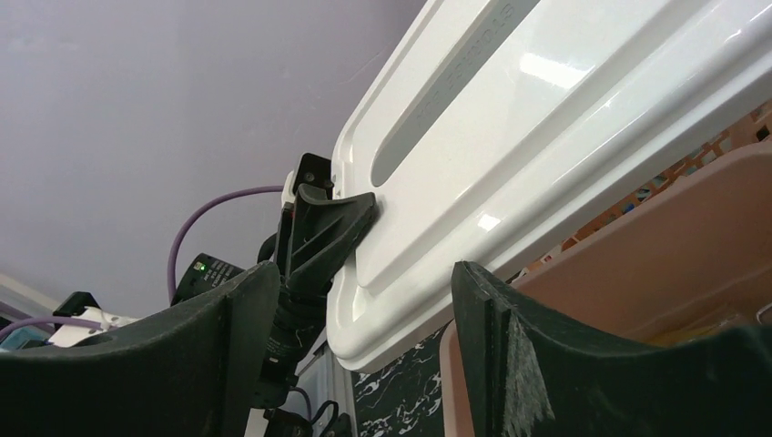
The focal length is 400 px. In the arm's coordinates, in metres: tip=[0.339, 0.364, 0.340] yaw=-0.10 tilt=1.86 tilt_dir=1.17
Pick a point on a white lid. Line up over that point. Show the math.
White lid: pixel (617, 79)
Where the gripper would land: (428, 319)
Offset right in the picture ≈ 0.105 m
Offset up in the picture ≈ 0.003 m
Picture right, in the arm's axes = (cos(yaw), sin(yaw)) = (cos(-0.10), sin(-0.10)) = (0.995, -0.100)
Picture up, in the arm's axes = (-sin(yaw), cos(yaw)) = (0.100, 0.995)
Move = offset right × picture right + offset up × picture up = 0.105 × (0.995, -0.100) + 0.003 × (0.100, 0.995) = (0.105, -0.008) m
New position = tip + move = (0.339, 0.364) + (0.105, -0.008) = (0.444, 0.356) m
Length of the move = √(0.105² + (-0.008)²) = 0.105 m
Lined up before the move (within 0.02 m)? 0.105 ≥ 0.02, so no
